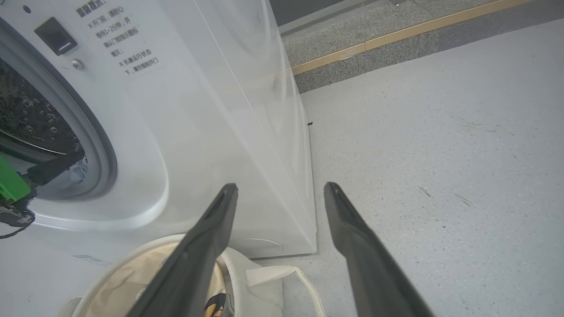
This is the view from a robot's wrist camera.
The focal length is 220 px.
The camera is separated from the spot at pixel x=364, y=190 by 52.1 centimeters.
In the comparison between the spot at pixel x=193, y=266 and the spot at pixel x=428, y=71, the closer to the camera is the spot at pixel x=193, y=266.
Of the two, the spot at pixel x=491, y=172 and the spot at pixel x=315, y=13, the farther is the spot at pixel x=315, y=13.
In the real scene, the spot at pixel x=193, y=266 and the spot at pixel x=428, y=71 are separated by 89.5 centimeters, point to point.
